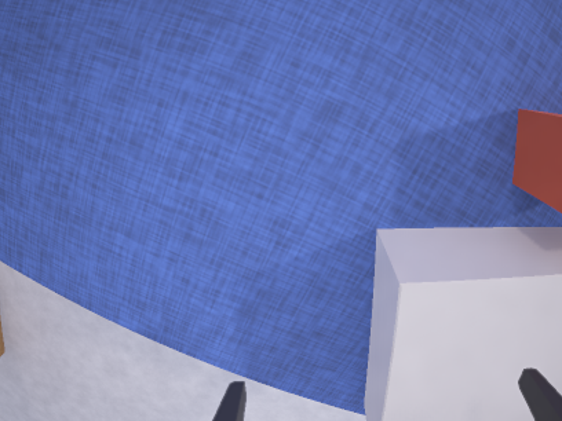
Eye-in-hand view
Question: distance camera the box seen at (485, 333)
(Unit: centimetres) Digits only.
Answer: 13.5

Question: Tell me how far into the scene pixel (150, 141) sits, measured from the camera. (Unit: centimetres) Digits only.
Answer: 17.8

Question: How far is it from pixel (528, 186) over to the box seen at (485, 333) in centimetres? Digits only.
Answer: 7.7

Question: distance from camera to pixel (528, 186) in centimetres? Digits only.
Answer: 15.1

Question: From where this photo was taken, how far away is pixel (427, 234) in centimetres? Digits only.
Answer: 17.2

